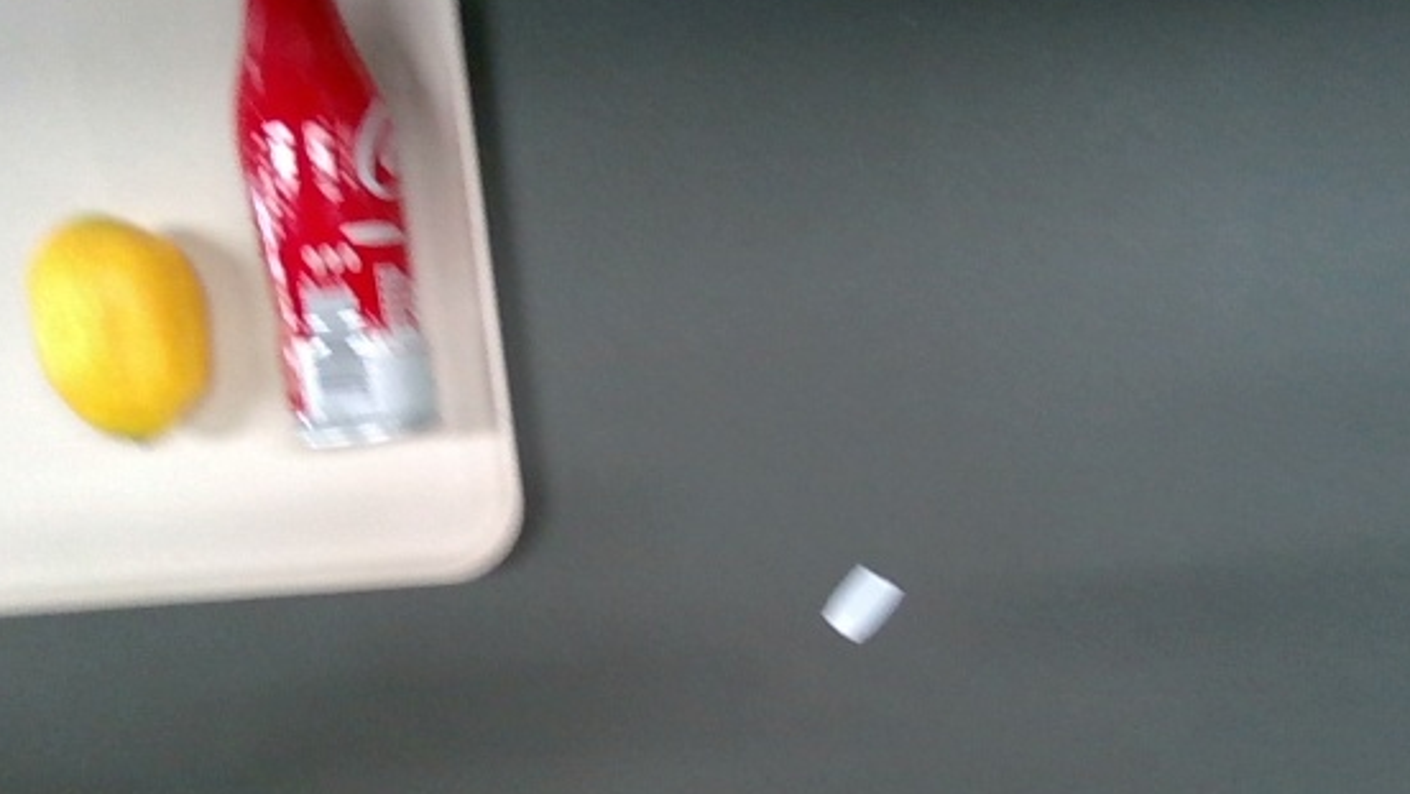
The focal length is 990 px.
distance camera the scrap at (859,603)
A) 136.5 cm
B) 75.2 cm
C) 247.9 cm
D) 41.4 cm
D) 41.4 cm
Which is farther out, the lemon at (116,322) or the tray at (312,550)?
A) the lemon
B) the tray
B) the tray
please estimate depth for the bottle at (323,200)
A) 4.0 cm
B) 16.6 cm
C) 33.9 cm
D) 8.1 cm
C) 33.9 cm
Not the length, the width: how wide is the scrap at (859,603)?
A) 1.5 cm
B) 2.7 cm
B) 2.7 cm
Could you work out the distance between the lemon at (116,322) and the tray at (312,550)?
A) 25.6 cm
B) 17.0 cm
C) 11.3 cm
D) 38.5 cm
C) 11.3 cm
